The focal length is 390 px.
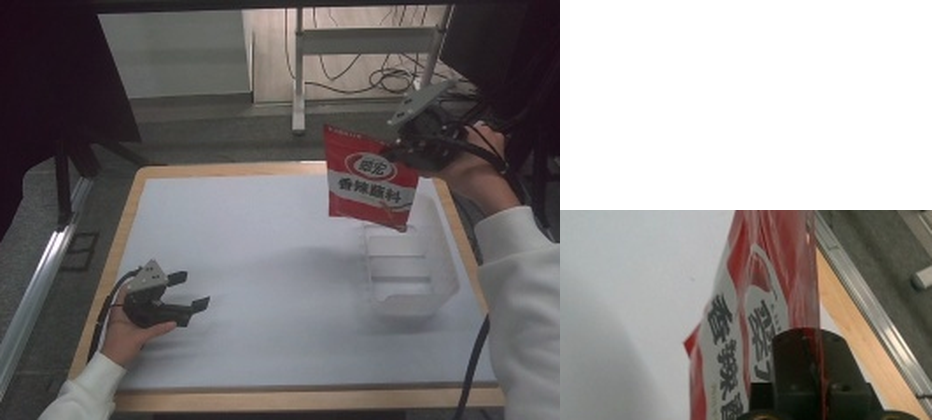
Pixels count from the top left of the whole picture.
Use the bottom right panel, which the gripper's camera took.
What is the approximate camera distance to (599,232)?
1.366ft

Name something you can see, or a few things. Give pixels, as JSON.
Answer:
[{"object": "packet", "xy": [765, 315]}]

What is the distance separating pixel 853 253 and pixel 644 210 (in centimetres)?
113.8

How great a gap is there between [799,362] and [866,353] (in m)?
0.41

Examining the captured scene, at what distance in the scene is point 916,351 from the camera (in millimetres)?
1368

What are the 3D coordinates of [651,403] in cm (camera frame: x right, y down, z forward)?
(-8.7, 8.2, 36.2)

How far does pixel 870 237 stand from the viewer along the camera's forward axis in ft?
4.97

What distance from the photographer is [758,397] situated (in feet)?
0.30

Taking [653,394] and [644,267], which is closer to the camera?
[653,394]

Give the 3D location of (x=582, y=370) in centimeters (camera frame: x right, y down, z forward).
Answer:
(-14.7, 5.1, 35.6)

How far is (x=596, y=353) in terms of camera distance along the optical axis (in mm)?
366

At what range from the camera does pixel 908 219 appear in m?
1.63

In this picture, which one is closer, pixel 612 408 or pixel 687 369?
pixel 612 408

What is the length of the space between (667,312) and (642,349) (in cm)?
4.8

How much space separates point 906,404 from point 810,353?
428 millimetres

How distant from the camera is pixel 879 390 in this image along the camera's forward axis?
1.518ft

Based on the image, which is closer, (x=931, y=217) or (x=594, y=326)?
(x=594, y=326)

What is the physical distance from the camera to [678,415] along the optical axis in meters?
0.37
